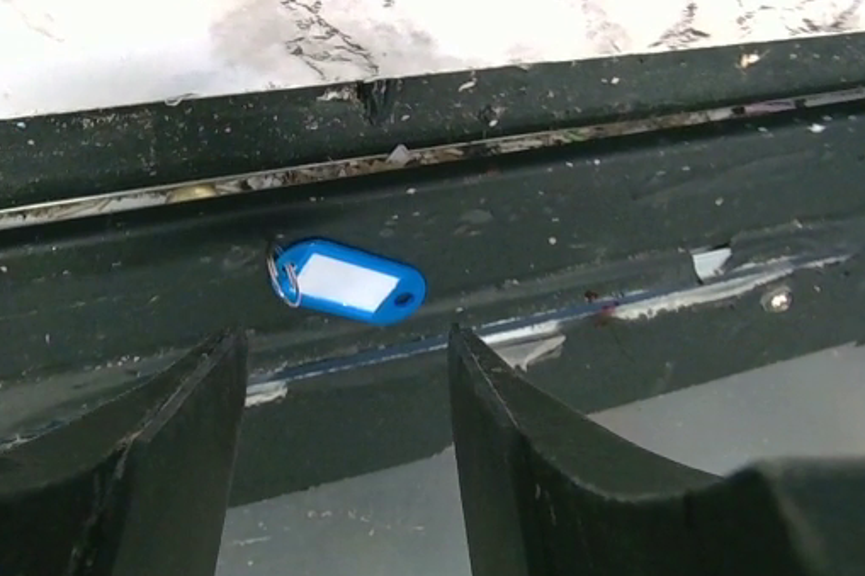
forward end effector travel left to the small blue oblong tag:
1.3 in.
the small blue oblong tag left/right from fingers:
0.3 in to the left.
